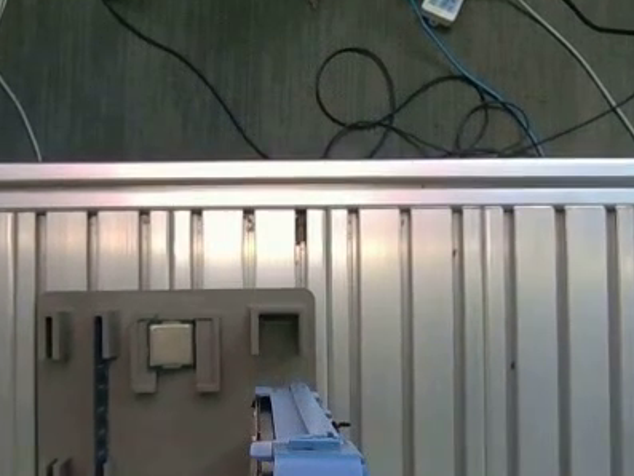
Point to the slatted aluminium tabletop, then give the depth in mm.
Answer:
(554, 388), 491 mm

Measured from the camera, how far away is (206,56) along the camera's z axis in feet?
4.491

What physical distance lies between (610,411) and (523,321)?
0.096 m

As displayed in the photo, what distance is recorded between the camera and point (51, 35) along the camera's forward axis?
1.350 metres

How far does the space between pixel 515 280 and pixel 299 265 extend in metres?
0.166

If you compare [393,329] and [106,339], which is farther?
[393,329]

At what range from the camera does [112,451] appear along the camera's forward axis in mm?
447

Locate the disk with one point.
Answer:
(299,422)

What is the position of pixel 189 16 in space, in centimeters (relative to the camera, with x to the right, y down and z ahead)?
(-27.3, -46.8, 137.5)

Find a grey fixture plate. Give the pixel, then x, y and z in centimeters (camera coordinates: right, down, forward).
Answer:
(77,388), at (-17.8, 11.2, 45.1)

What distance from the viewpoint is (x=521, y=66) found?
1.426 meters

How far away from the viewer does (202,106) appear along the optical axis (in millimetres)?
1356

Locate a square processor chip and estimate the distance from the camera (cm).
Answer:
[171, 342], 45.4 cm

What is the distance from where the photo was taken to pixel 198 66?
1.365m

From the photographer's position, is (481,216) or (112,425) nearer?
(112,425)

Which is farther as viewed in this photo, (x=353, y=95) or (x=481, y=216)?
(x=353, y=95)

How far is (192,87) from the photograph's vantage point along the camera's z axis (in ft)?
4.458

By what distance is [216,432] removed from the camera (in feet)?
1.494

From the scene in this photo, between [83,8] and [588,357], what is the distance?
4.130ft

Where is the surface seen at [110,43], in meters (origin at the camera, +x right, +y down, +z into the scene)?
(-0.439, -0.412, 1.357)

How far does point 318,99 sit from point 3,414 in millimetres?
1045
